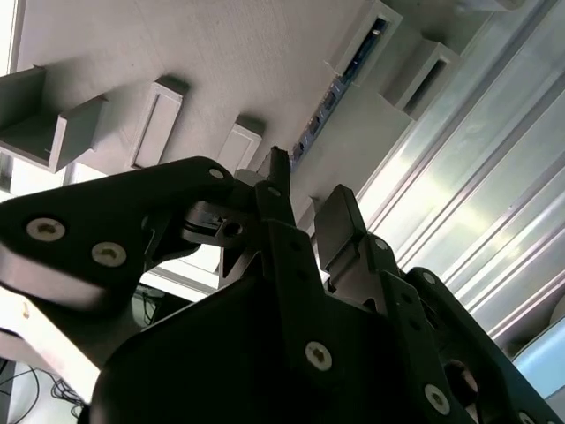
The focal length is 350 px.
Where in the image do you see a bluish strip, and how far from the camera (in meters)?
[340, 81], 0.175 meters

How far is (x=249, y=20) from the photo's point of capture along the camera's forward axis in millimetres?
174

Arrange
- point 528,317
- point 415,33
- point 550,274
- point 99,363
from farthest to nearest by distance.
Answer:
point 528,317 → point 550,274 → point 415,33 → point 99,363

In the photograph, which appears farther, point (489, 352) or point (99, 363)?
point (489, 352)

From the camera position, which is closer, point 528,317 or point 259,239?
point 259,239

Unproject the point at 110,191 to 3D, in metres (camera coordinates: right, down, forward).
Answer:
(-0.041, -0.004, 0.083)

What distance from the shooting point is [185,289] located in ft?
0.906

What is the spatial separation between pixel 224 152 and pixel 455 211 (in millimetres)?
160

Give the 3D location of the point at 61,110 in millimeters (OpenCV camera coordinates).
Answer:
(-127, -57, 199)

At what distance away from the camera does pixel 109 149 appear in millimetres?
211

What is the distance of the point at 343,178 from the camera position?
0.720ft

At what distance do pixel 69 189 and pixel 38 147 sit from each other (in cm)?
13.2

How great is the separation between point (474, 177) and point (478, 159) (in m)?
0.012

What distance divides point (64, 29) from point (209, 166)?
13.4cm

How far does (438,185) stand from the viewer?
22.8 cm

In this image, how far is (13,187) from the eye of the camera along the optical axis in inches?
9.20

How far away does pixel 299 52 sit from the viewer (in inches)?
7.16

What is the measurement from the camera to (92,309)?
0.214 feet
